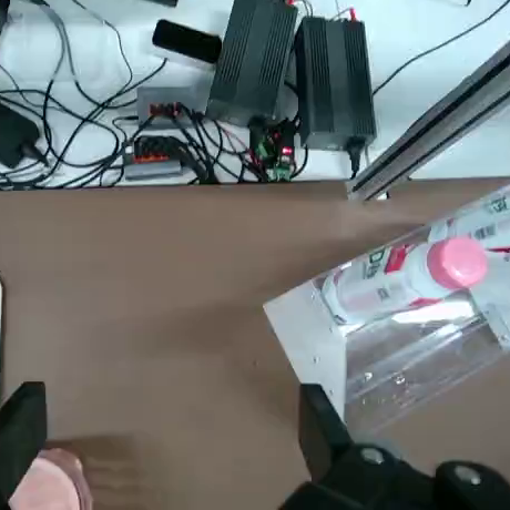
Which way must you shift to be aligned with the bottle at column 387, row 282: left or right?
My answer: right.

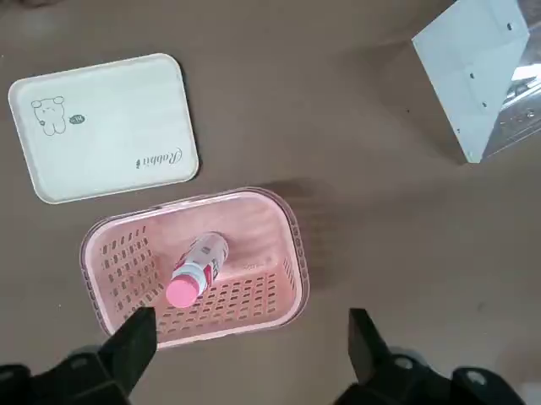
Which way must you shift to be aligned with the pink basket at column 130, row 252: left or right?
My answer: left.

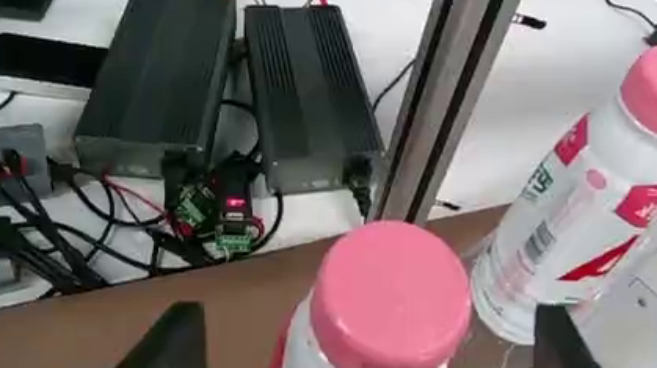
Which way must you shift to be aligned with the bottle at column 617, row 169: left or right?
My answer: right.

